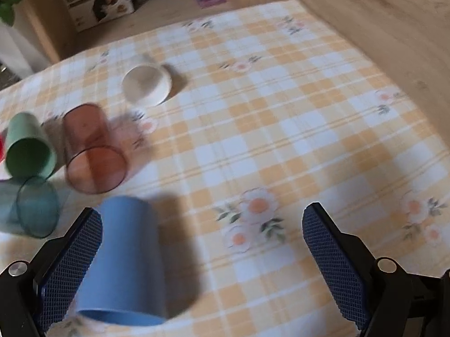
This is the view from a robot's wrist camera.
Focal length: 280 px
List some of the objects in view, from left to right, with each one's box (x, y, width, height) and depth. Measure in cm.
- green cup: [5, 112, 52, 67], 34.6 cm
- transparent brown cup: [63, 104, 65, 90], 27.4 cm
- blue cup: [75, 196, 92, 130], 16.8 cm
- white cup: [122, 55, 50, 53], 38.1 cm

